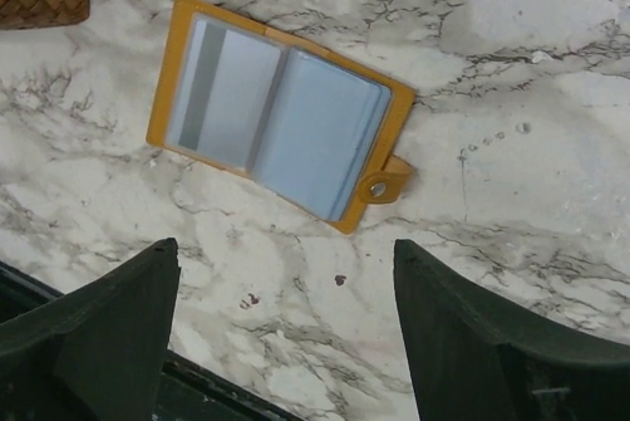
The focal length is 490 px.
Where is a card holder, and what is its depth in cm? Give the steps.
Location: (256, 102)
Opposite edges: (163, 61), (409, 174)
Size in the image = sqrt((409 - 163)^2 + (174 - 61)^2) = 271 px
Real size ≈ 16.9 cm
Distance from the camera = focal length * real size / size in the image = 490 * 16.9 / 271 = 30.6 cm
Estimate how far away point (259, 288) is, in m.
0.377
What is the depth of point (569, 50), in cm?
24.3
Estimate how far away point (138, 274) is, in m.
0.113
